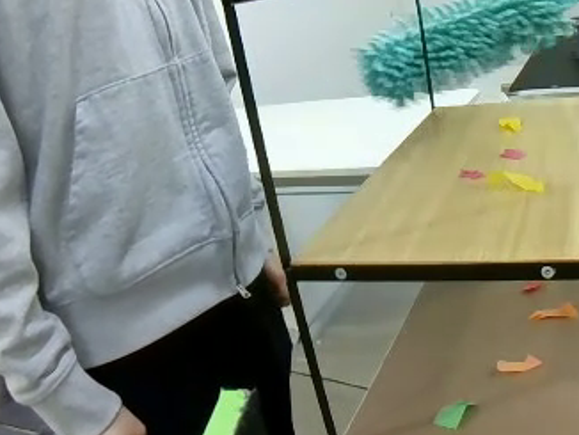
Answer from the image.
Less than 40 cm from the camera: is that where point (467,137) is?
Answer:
no
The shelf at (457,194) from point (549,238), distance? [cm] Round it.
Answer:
10 cm
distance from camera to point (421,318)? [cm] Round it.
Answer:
61 cm
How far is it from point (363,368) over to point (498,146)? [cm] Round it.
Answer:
155 cm
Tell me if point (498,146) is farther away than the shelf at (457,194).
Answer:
yes
